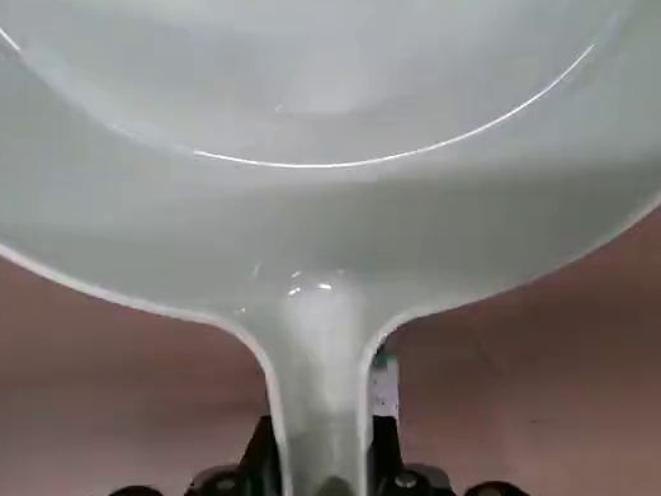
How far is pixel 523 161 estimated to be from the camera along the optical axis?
147 millimetres

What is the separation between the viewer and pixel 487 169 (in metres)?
0.153

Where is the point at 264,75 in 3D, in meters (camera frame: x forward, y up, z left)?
(0.165, 0.057, 0.022)

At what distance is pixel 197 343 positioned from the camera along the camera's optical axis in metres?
0.230

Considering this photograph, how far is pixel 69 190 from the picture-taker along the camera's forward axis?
0.462 feet

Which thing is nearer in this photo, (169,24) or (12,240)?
(12,240)

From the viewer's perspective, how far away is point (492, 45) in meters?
0.156

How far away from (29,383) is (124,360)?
0.050 meters

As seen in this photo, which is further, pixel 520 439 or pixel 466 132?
pixel 520 439

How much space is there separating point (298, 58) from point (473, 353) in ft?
0.527

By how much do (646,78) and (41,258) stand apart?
163mm

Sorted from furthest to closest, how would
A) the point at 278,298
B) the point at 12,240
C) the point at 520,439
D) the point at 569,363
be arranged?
the point at 520,439 > the point at 569,363 > the point at 278,298 > the point at 12,240

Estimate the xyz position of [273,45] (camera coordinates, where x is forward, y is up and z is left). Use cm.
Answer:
(16.1, 6.5, 1.8)

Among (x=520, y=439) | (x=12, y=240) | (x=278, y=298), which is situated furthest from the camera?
(x=520, y=439)

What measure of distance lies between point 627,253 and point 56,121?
22.4 centimetres

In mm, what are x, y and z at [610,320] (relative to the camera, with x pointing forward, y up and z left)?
(231, -35, -137)

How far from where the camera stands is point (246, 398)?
0.252 meters

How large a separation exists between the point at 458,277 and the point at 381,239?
0.029m

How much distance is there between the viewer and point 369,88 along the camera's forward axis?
0.165 metres

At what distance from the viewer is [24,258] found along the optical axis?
12.0cm

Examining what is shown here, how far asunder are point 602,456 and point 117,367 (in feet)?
0.948

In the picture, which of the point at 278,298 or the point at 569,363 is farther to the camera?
the point at 569,363

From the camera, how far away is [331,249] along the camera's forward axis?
0.505 feet
